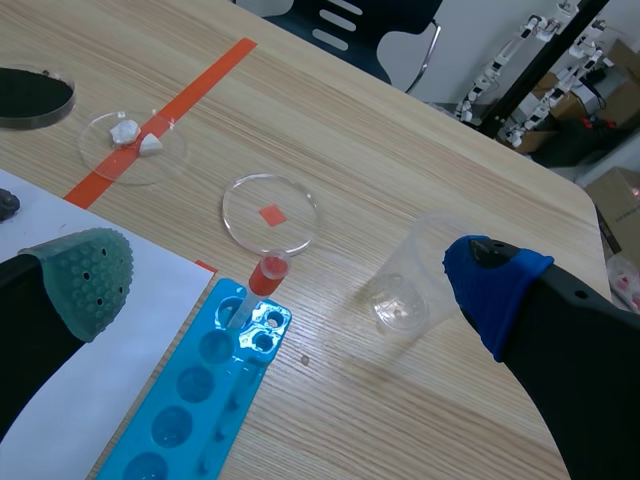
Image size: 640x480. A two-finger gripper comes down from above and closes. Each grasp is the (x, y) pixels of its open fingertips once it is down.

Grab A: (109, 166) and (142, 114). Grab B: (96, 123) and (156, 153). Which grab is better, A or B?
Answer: A

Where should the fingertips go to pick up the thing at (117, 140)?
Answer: [[117, 116], [133, 162]]

